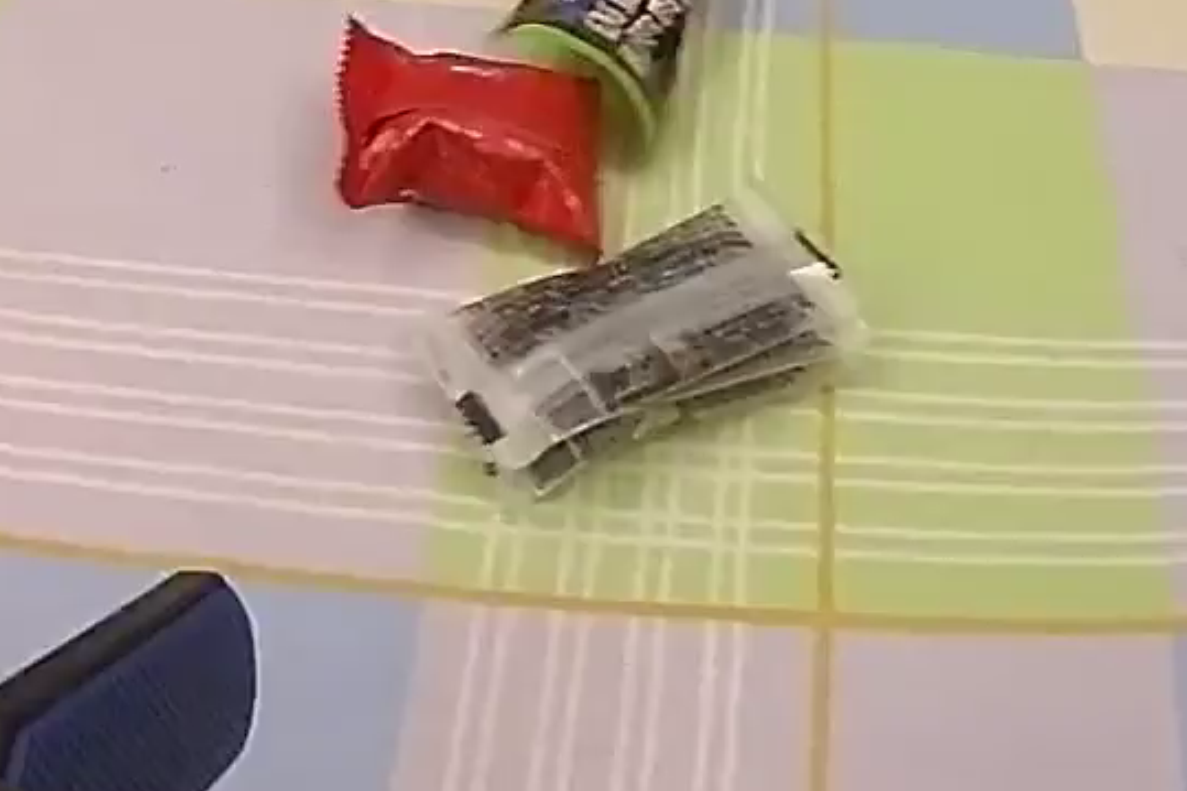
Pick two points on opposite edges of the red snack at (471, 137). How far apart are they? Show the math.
Physical size ~ 6.0 cm
Endpoints: (339, 110), (595, 163)
Size in the image = sqrt((595 - 339)**2 + (163 - 110)**2) = 261 px
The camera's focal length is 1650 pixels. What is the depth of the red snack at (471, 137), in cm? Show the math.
Depth = focal length * physical size / size in the image = 1650 * 6.0 / 261 = 37.9 cm
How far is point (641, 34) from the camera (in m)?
0.404
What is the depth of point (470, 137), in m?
0.361
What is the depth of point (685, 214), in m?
0.391
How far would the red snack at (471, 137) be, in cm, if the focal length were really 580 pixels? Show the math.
Depth = focal length * physical size / size in the image = 580 * 6.0 / 261 = 13.3 cm
